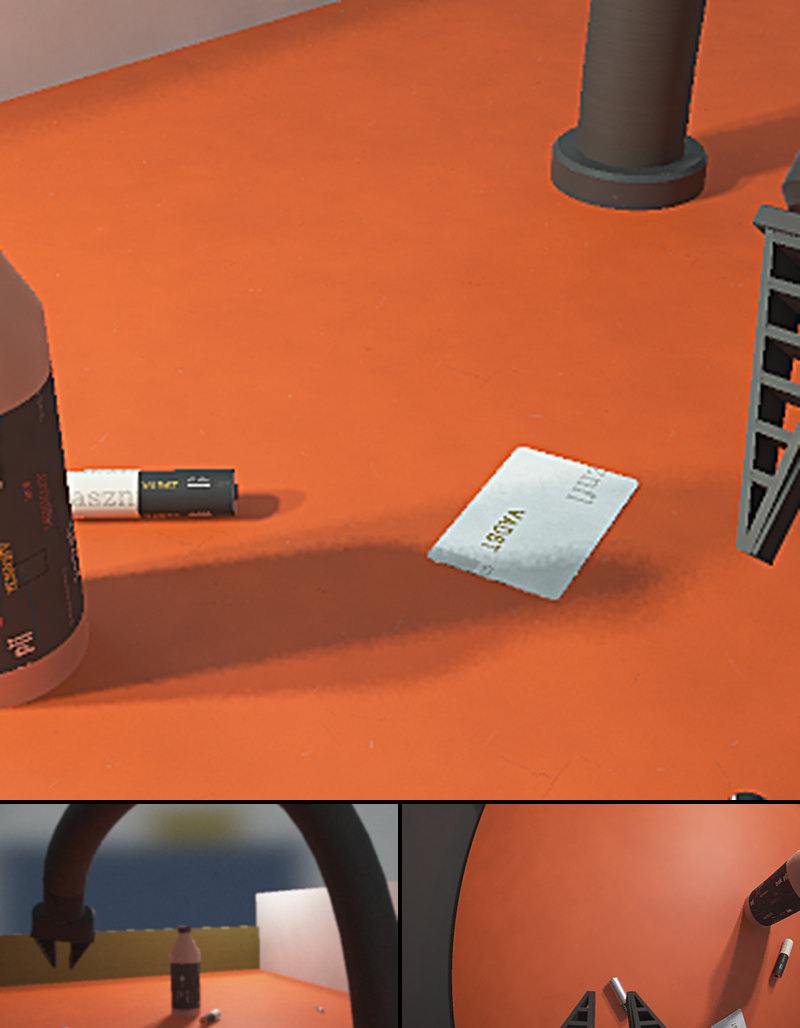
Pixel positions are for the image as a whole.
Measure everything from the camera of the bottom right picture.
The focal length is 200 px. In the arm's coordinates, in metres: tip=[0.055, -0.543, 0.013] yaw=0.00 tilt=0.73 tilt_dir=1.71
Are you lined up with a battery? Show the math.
Battery: at (619, 992)
Spot straight below the gripper: (616, 988)
Gap right in the image ≈ 0.004 m
Gap up in the image ≈ -0.005 m
Image right, in the arm's axes = (cos(yaw), sin(yaw)) = (cos(0.00), sin(0.00)) = (1.000, 0.000)
Image up, in the arm's axes = (-sin(yaw), cos(yaw)) = (0.000, 1.000)
Move = gap right * image right + gap up * image up = 0.004 * (1.000, 0.000) + (-0.005) * (0.000, 1.000) = (0.004, -0.005) m
Target = tip + move = (0.055, -0.543) + (0.004, -0.005) = (0.059, -0.548) m
Distance to move = sqrt(0.004^2 + (-0.005)^2) = 0.006 m
Lined up (within 0.02 m)? 0.006 < 0.02, so yes
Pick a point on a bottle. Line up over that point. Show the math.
Bottle: at (776, 895)
Spot straight below the gripper: (616, 988)
Gap right in the image ≈ 0.208 m
Gap up in the image ≈ 0.096 m
Image right, in the arm's axes = (cos(yaw), sin(yaw)) = (cos(0.00), sin(0.00)) = (1.000, 0.000)
Image up, in the arm's axes = (-sin(yaw), cos(yaw)) = (0.000, 1.000)
Move = gap right * image right + gap up * image up = 0.208 * (1.000, 0.000) + 0.096 * (0.000, 1.000) = (0.208, 0.096) m
Target = tip + move = (0.055, -0.543) + (0.208, 0.096) = (0.263, -0.447) m
Distance to move = sqrt(0.208^2 + 0.096^2) = 0.229 m
Lined up to begin with (within 0.02 m)? 0.229 >= 0.02, so no
